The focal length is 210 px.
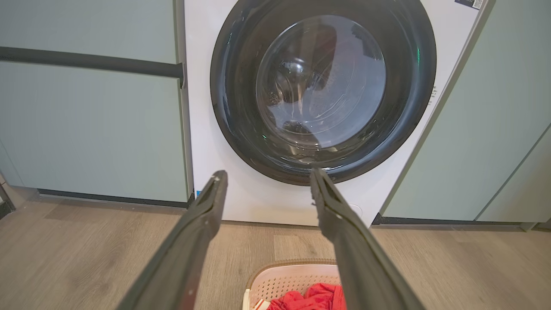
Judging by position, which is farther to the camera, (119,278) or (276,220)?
(276,220)

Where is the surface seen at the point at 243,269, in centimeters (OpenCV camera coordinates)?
(-8.5, 33.6, 58.4)

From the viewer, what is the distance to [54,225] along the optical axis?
61.3cm

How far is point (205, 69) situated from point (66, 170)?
51.8cm

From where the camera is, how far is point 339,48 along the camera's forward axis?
0.451 m

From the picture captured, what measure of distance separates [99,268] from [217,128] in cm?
48.4

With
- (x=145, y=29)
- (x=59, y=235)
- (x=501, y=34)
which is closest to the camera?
(x=145, y=29)

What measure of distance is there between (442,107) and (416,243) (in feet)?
1.682

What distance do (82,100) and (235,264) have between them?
1.859 feet

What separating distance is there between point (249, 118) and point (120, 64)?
29.4cm

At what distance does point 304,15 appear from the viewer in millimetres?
400

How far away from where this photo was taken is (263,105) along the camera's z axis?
0.501m

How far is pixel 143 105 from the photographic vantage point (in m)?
0.489

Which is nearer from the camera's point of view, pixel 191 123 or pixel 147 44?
pixel 147 44

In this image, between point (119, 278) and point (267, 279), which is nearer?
point (267, 279)

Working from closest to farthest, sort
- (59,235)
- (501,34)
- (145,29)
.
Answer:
(145,29)
(501,34)
(59,235)

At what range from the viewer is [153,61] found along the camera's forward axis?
0.438 meters

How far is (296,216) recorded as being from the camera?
687 mm

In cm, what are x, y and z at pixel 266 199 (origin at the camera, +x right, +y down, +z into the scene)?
(-2.5, 15.2, 64.1)

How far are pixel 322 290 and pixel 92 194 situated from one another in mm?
713

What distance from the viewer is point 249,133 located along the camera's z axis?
1.669ft

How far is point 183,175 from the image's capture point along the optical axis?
1.969 feet

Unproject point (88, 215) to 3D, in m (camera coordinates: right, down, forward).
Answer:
(-0.604, 0.216, 0.664)
